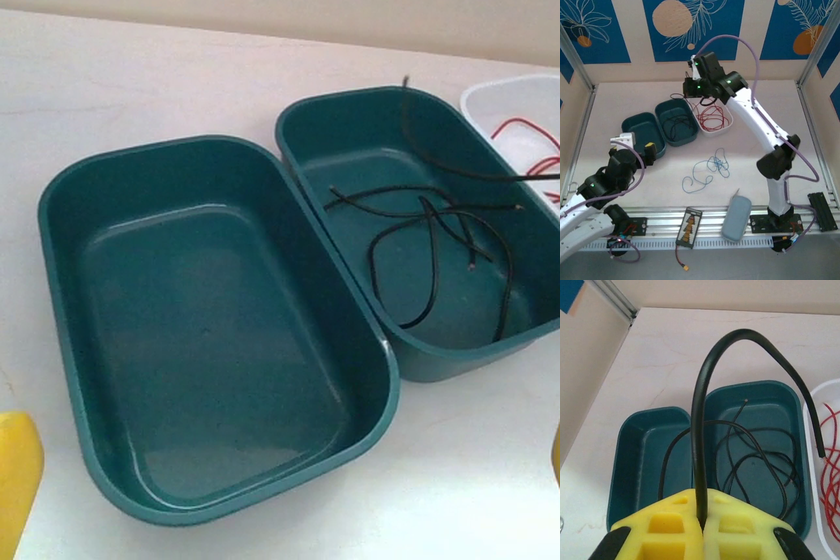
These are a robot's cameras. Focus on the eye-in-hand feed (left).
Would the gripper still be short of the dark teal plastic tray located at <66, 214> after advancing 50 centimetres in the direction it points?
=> Nope.
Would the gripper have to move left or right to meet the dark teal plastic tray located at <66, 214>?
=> Left.
